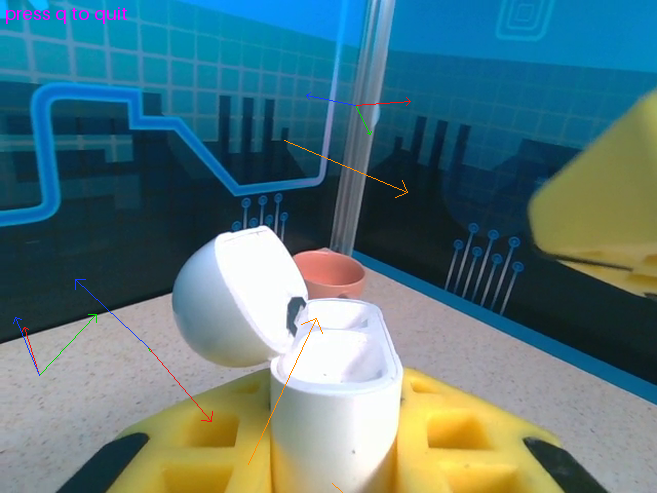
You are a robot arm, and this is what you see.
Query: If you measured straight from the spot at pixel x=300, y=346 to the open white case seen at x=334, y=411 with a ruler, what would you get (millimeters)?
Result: Approximately 15 mm.
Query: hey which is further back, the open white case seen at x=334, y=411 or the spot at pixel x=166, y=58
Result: The spot at pixel x=166, y=58.
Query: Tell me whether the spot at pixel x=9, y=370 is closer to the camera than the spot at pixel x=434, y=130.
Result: Yes.
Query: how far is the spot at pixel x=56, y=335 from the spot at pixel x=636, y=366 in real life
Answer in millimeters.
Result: Approximately 805 mm.
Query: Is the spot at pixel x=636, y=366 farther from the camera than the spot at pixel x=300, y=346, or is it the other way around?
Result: The spot at pixel x=636, y=366.
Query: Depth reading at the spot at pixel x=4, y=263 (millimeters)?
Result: Approximately 446 mm.
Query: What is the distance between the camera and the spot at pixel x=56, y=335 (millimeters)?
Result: Approximately 491 mm.
